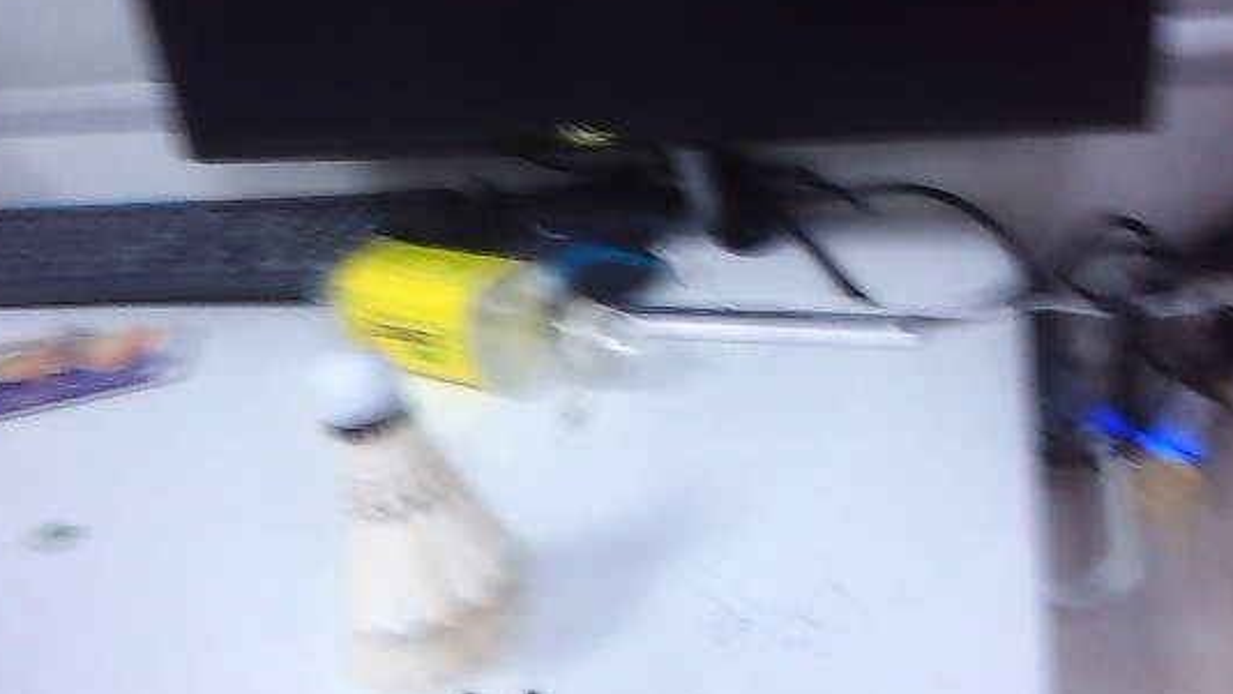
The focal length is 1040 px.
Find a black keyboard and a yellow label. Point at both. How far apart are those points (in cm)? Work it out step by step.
Black keyboard: pixel (252, 250), depth: about 65.0 cm
Yellow label: pixel (404, 296), depth: about 50.6 cm
Difference in the image plane: about 12.5 cm
Depth difference = 65.0 - 50.6 = 14.4 cm
Total distance = sqrt(difference in the image plane^2 + depth difference^2) = sqrt(12.5^2 + 14.4^2) = 19.1 cm
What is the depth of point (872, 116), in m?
0.509
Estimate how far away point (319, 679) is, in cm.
36.0
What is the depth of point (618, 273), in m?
0.562
